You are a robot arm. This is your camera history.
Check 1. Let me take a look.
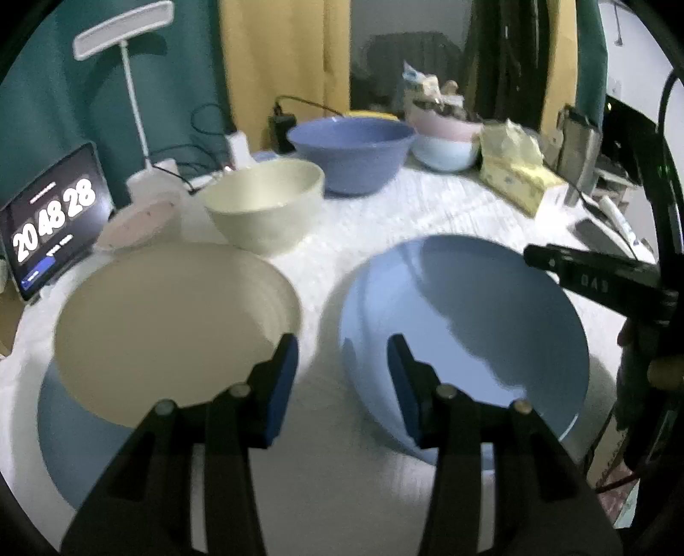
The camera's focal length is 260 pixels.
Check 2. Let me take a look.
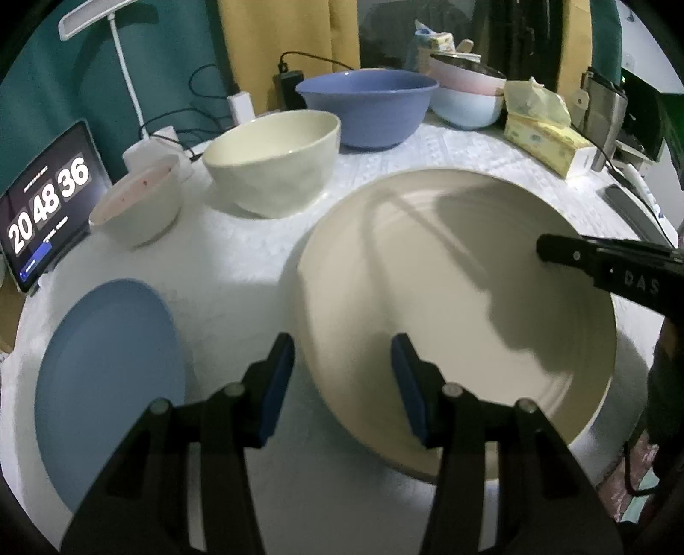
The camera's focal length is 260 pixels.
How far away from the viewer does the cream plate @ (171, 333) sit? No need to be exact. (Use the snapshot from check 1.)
19 cm
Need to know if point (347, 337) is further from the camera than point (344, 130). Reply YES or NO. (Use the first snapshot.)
NO
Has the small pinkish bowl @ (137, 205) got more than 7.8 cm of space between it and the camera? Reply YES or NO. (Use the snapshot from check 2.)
YES
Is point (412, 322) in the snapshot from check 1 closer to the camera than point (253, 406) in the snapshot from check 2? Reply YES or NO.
NO
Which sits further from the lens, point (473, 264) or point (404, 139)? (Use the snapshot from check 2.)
point (404, 139)
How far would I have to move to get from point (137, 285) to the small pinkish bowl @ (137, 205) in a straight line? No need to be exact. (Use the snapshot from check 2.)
7 cm
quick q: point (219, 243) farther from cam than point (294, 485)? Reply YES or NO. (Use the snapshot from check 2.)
YES
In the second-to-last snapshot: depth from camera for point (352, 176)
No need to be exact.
29 cm
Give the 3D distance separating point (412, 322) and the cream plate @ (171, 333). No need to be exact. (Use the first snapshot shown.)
20 cm
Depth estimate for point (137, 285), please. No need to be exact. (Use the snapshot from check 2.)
15 cm
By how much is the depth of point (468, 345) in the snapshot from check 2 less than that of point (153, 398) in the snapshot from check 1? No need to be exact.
2 cm
